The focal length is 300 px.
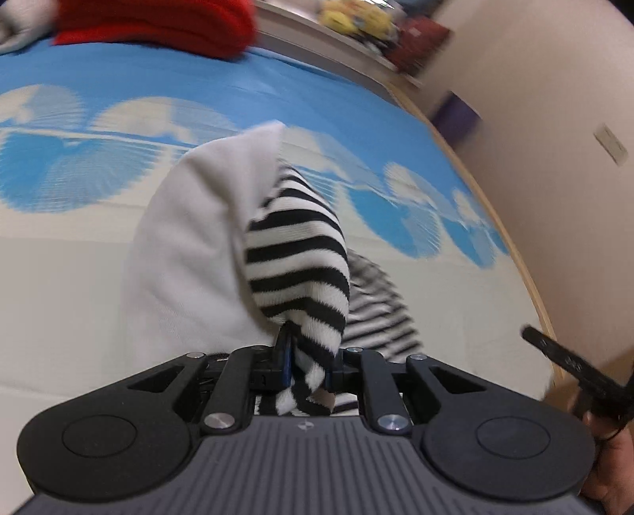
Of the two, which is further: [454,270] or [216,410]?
[454,270]

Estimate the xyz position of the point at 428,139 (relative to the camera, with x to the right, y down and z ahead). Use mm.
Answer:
(458, -473, 995)

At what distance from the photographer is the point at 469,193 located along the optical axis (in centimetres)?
88.5

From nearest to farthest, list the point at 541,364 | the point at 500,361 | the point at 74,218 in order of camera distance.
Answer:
the point at 74,218 → the point at 500,361 → the point at 541,364

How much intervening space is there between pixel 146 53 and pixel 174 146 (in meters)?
0.39

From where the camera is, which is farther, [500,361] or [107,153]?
[500,361]

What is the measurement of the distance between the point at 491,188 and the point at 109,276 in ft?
4.68

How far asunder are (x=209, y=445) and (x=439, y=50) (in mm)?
1590

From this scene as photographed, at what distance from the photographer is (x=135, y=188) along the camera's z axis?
30.3 centimetres

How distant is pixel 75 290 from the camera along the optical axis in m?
0.21

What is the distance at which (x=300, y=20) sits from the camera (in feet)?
2.92

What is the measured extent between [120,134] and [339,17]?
1.12 meters

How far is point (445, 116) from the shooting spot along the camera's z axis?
1171 mm

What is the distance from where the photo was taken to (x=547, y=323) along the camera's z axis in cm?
70.9

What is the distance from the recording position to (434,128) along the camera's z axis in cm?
104.8

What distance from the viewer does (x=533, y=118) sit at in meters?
0.91

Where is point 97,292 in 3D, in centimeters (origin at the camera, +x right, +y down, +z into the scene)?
(-19.4, 2.8, 21.9)

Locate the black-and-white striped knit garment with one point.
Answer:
(297, 261)

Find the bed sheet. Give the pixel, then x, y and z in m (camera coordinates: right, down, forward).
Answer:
[59, 285], at (-0.231, 0.021, 0.200)
